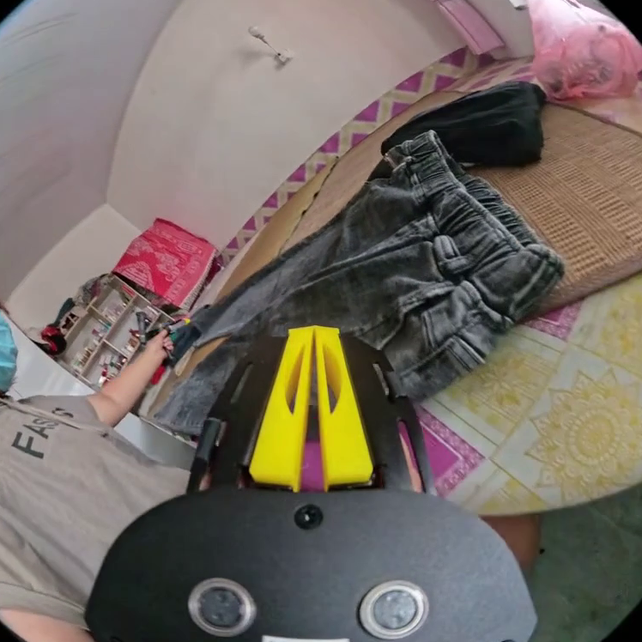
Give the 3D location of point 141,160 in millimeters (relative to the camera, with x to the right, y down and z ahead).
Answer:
(-2285, -2101, 2242)

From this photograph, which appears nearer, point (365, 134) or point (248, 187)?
point (365, 134)

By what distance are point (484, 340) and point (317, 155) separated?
2433mm

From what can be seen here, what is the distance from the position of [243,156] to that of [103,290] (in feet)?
8.161

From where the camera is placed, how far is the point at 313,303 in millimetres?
409

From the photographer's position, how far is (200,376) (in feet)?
2.241

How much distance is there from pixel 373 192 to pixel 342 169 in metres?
1.086

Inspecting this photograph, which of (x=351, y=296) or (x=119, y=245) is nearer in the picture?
(x=351, y=296)

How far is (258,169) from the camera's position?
7.442ft

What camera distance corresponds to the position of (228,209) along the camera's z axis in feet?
9.007

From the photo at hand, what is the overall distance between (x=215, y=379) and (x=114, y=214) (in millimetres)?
4296

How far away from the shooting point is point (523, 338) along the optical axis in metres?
0.180

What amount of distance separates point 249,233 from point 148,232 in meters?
1.511

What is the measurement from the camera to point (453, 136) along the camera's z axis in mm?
356

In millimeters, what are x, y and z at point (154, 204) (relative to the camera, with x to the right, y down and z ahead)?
(-2352, -1688, 2807)

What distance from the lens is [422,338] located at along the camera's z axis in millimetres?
208

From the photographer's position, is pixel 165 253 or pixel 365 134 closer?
pixel 365 134

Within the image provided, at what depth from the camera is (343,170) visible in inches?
51.43

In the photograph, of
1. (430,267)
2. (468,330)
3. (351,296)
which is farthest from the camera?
(351,296)

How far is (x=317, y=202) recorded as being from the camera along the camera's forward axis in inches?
47.41

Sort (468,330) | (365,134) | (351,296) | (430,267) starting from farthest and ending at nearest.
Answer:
(365,134), (351,296), (430,267), (468,330)

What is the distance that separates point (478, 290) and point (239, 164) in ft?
9.259

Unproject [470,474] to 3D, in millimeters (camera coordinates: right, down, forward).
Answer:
(123, 123, 153)
